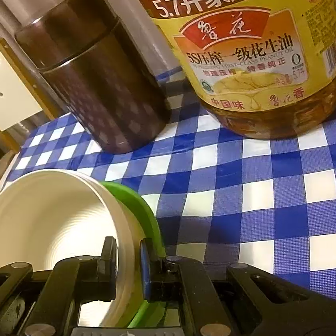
The tin at column 96, row 72 is approximately 4.1 inches in width.
Between the white bowl at column 44, row 221 and the tin at column 96, row 72, the one lying at greater depth is the tin.
